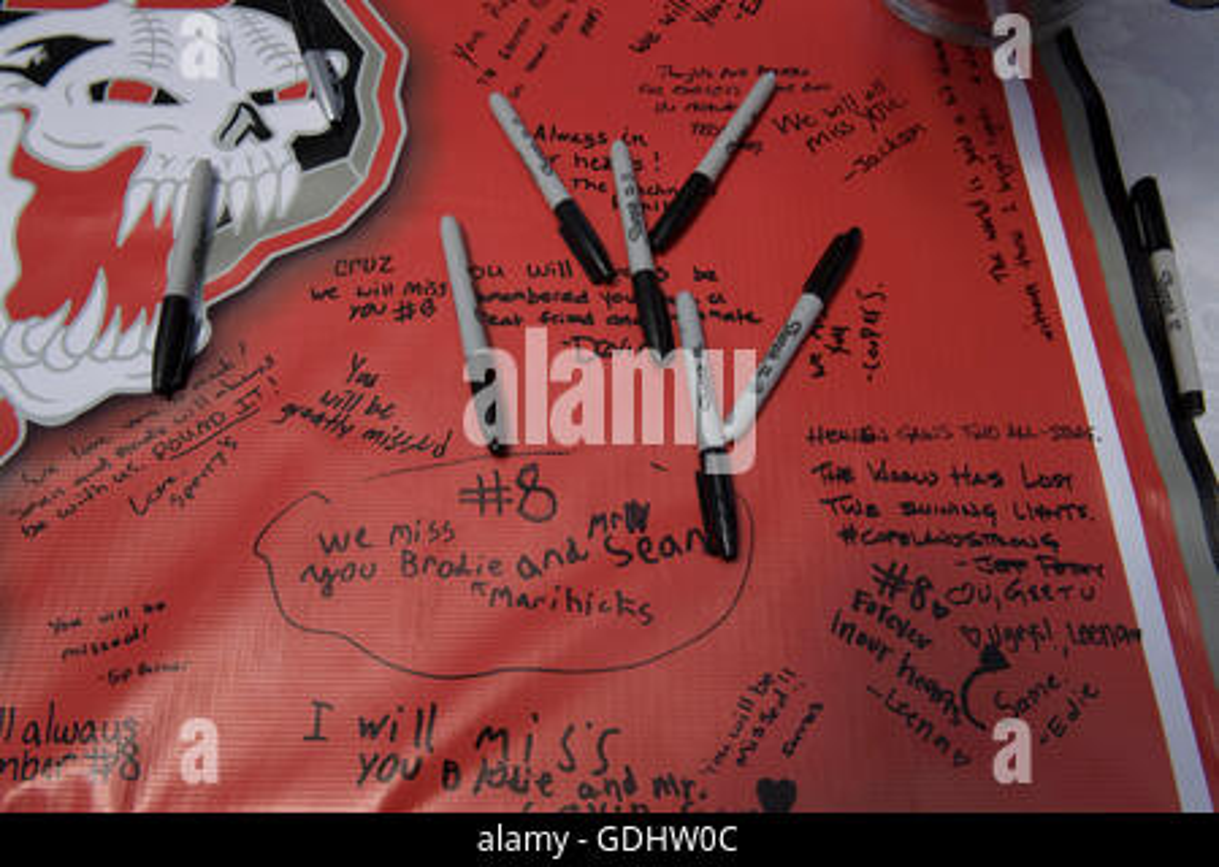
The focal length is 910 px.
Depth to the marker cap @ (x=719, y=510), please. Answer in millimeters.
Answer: 436mm
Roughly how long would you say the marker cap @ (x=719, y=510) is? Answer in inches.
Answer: 2.1in
